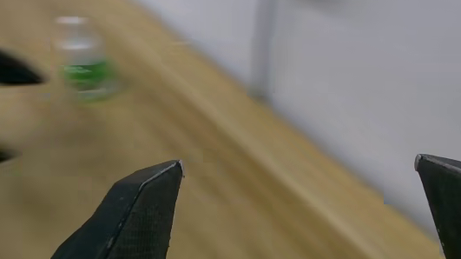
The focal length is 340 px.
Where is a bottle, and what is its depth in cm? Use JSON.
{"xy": [88, 73], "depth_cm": 31.1}
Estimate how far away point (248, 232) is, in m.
0.258
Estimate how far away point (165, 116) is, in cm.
32.2
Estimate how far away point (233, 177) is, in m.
0.289
